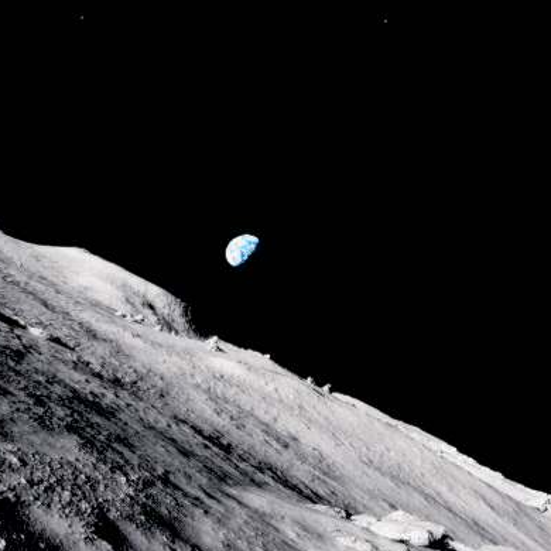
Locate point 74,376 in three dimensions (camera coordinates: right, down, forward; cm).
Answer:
(-916, 469, 1977)

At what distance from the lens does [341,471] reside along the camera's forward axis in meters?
45.8

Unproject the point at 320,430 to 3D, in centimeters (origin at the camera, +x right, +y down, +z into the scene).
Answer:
(611, 2202, 6214)

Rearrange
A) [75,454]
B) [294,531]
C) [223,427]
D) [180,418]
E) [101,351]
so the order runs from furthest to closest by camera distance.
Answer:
[101,351] > [223,427] > [180,418] > [294,531] > [75,454]

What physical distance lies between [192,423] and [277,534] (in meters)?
25.7

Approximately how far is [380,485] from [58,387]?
43611mm

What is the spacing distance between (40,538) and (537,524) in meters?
84.0

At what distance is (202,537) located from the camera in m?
5.19

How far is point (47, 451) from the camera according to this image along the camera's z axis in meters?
5.50

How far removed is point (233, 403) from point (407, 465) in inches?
1087

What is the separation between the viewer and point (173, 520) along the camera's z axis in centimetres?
529

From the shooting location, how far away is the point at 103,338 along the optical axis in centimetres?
5904

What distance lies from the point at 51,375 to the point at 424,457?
70335 millimetres

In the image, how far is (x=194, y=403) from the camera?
1701 inches

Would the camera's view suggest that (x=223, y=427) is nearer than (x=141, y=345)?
Yes

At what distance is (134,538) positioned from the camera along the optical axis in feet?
13.7

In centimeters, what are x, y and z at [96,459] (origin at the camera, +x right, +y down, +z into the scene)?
(-260, 271, 625)

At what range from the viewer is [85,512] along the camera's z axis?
4181 mm

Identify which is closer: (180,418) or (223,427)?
(180,418)

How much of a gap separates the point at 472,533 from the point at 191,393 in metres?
32.7

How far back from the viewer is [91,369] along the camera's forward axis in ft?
104

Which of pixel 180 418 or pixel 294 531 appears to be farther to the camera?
pixel 180 418

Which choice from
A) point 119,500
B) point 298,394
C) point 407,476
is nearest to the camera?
point 119,500
